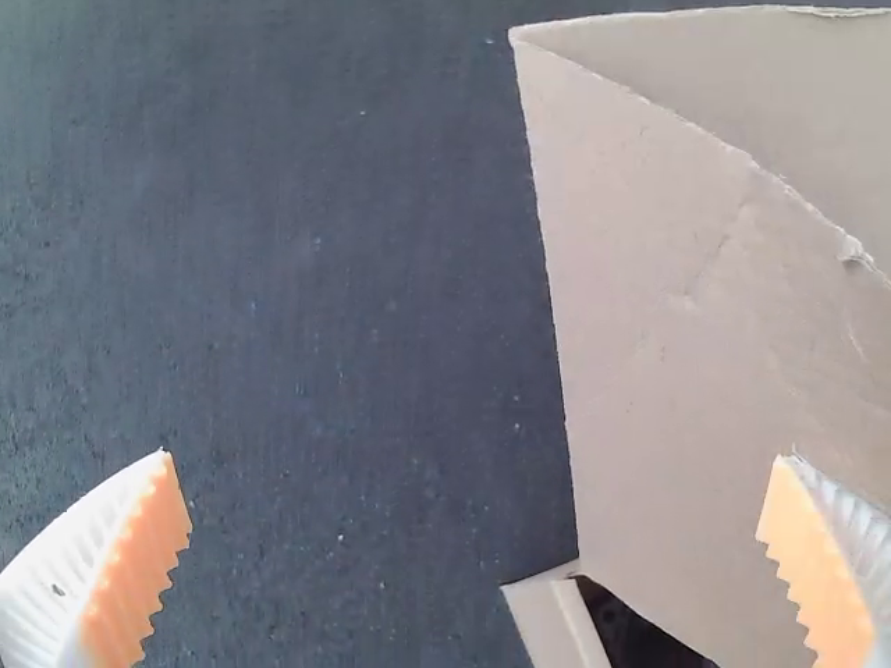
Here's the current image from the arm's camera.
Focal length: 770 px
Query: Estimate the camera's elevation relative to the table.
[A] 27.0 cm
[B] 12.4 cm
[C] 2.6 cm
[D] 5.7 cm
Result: A
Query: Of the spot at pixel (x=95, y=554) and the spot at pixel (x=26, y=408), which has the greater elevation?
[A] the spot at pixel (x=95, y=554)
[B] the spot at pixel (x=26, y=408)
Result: A
